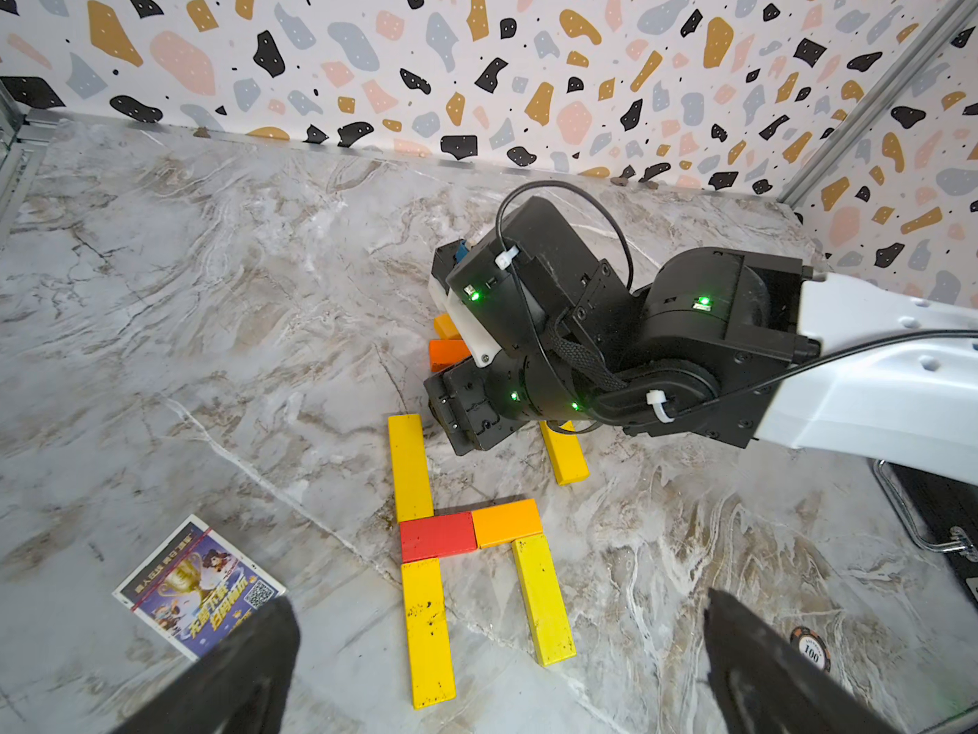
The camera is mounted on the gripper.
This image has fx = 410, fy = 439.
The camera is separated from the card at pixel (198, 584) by 28.3 centimeters.
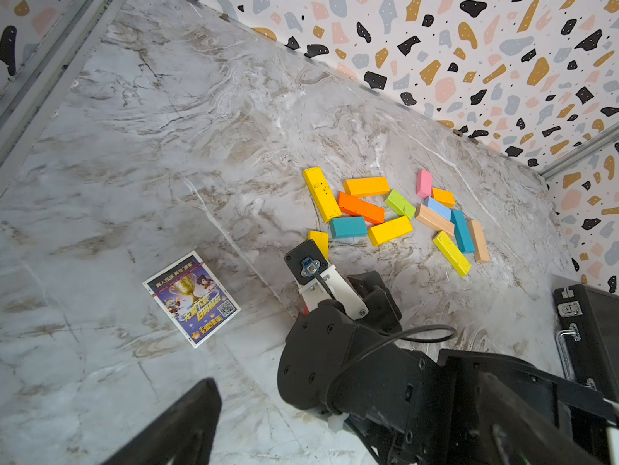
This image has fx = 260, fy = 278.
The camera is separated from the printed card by 29.6 centimeters.
